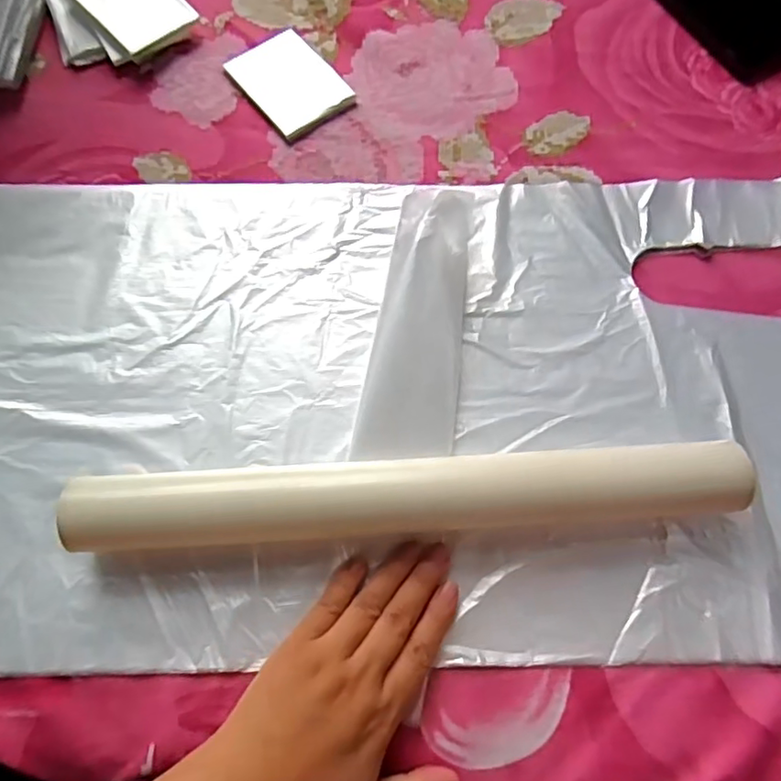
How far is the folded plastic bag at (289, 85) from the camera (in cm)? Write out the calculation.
Edges: (255, 46), (324, 121)
Actual span ≈ 7.6 cm
Span in the image = √((324 - 255)² + (121 - 46)²) = 102 px
Focal length ≈ 580 px
Depth = focal length × actual span / span in the image = 580 × 7.6 / 102 = 43.2 cm
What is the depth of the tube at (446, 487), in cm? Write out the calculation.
Edges: (57, 518), (755, 478)
Actual span ≈ 38.1 cm
Span in the image = √((755 - 57)² + (518 - 478)²) = 699 px
Depth = focal length × actual span / span in the image = 580 × 38.1 / 699 = 31.6 cm
